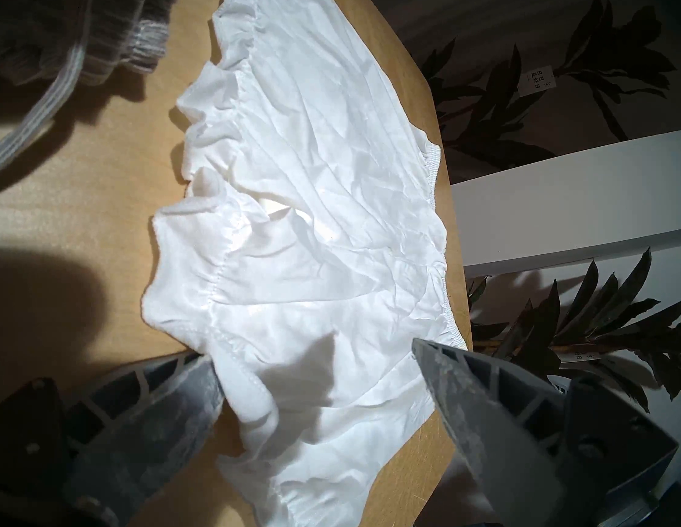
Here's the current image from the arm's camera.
Distance between the spot at x=268, y=493 and the spot at x=140, y=462 please
(Unit: millimetres)
Answer: 70 mm
What depth does the camera see the spot at x=527, y=340 at in millimetres?
Answer: 780 mm
Quick one: the spot at x=268, y=493 nearer the lens than the spot at x=402, y=413? (yes/no)
Answer: Yes
